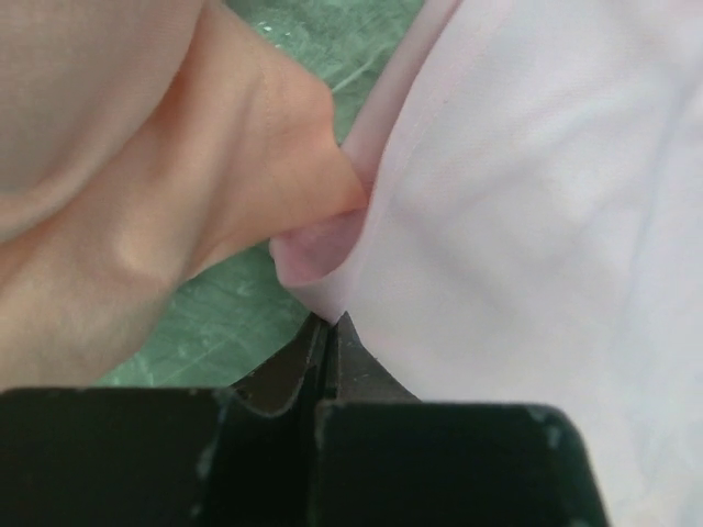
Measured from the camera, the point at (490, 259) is 7.0 inches away.
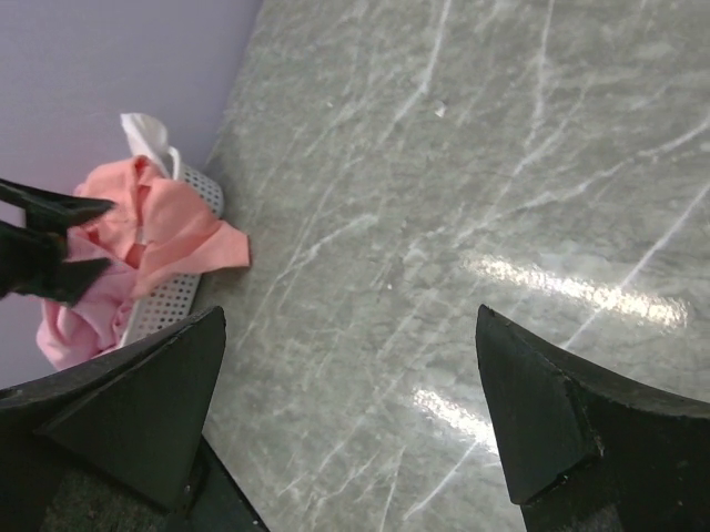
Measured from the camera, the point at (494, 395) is 5.0 inches away.
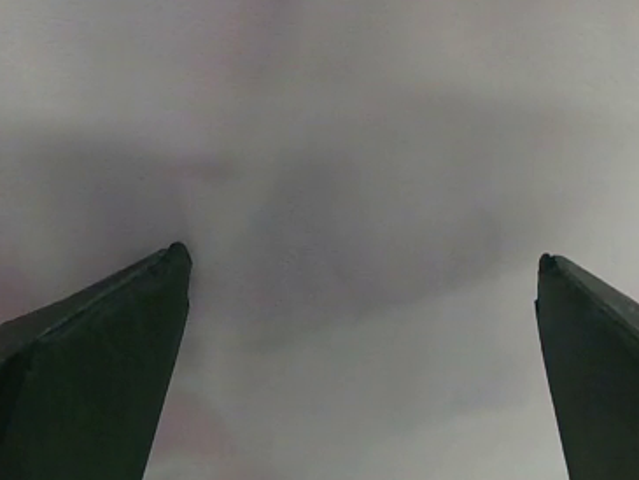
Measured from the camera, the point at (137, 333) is 5.1 inches away.
